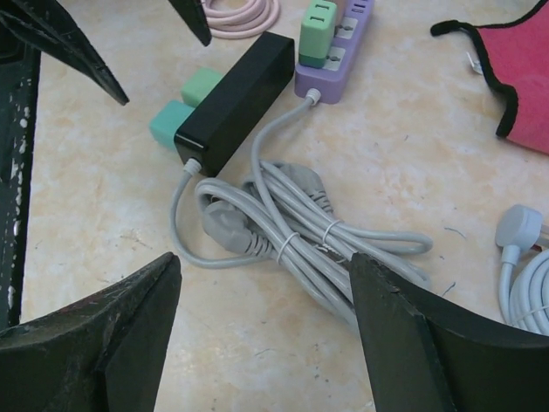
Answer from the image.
<question>How far past the fingertips, in the pointing direction, is the teal plug at pixel (167, 121)?</question>
<answer>21.0 centimeters.</answer>
<question>Which side of the fingers is the teal plug at pixel (167, 121) on, and how far over?</question>
<answer>9.8 centimeters to the left.</answer>
<question>Find the left/right offset of the black strip at pixel (447, 26) relative to the tips of the gripper.</question>
<answer>20.0 centimeters to the right.</answer>
<question>how far ahead of the gripper tips is the black strip at pixel (447, 26) along its axis</question>
<answer>35.8 centimeters.</answer>
